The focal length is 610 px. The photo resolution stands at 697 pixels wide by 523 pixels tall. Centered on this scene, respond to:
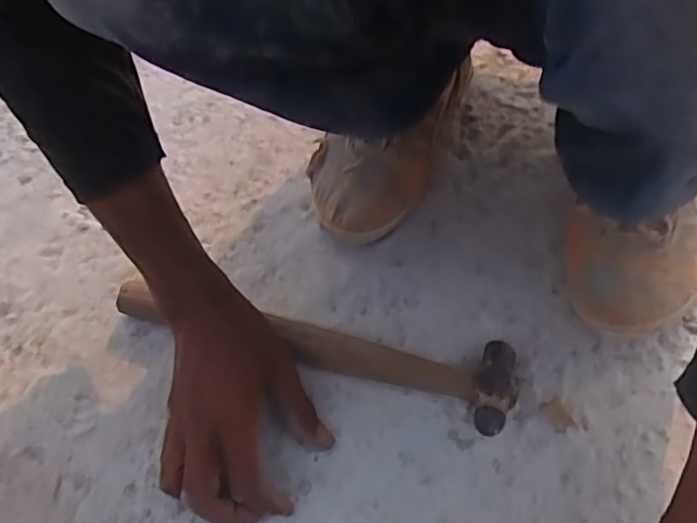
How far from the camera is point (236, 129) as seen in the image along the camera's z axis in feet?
2.11

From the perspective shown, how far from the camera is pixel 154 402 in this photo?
1.610 ft

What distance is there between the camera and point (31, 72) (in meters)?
0.39

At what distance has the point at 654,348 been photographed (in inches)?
19.17

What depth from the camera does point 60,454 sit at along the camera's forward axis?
470 millimetres

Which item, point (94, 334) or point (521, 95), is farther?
point (521, 95)

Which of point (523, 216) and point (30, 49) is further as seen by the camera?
point (523, 216)

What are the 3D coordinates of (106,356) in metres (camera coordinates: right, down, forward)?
(-0.203, 0.080, 0.515)

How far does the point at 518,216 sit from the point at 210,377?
1.031 feet

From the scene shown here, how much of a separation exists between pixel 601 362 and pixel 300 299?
251 millimetres

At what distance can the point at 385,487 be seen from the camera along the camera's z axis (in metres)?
0.45

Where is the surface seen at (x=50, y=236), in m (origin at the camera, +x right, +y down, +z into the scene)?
(-0.282, -0.023, 0.581)

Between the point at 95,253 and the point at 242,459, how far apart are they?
26.3cm

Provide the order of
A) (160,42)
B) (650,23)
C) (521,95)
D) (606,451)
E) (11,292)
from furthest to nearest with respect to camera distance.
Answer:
(521,95)
(11,292)
(606,451)
(160,42)
(650,23)

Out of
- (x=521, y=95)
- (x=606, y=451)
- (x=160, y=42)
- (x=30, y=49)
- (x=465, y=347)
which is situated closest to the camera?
(x=160, y=42)

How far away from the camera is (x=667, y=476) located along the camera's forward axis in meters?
0.43

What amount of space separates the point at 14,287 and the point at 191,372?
0.23 metres

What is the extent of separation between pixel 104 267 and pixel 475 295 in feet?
1.09

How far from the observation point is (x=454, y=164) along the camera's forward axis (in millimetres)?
601

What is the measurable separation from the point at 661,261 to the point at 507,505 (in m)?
0.22

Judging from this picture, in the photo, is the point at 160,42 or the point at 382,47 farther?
the point at 382,47

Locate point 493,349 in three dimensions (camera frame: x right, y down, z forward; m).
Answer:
(0.112, 0.069, 0.477)

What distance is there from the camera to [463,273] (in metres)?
0.54
